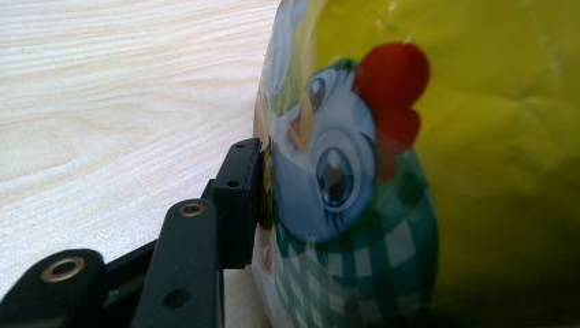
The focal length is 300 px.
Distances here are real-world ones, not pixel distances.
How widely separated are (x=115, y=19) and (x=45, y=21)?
0.116 ft

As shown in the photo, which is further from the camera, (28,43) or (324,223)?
(28,43)

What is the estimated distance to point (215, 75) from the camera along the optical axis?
176 millimetres

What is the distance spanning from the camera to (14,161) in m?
0.12

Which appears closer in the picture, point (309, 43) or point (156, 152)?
point (309, 43)

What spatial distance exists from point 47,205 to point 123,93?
6.6 centimetres

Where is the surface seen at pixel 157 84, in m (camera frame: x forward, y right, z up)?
(0.161, -0.072, 0.044)

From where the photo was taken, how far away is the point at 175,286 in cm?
5.2

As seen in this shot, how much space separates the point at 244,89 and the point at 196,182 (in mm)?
69

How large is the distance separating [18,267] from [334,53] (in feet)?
0.40

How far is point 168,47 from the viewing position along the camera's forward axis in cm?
18.1

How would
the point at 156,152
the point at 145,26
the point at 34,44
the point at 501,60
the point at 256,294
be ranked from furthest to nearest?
the point at 145,26, the point at 34,44, the point at 156,152, the point at 256,294, the point at 501,60

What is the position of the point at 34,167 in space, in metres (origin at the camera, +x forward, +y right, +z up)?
(0.119, -0.103, -0.001)

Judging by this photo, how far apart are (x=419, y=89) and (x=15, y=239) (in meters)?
0.13

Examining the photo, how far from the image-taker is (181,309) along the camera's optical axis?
0.05 metres

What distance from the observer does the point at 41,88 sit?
14.1 centimetres

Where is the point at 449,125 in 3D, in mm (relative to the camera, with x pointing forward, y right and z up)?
(46, 25, 6)

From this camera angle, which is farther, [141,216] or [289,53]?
[141,216]

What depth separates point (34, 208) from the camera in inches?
4.33

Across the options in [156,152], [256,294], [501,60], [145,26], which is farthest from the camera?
[145,26]

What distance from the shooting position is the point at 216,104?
0.533 feet

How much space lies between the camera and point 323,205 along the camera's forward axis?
0.07 metres

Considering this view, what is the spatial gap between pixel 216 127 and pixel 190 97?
25mm
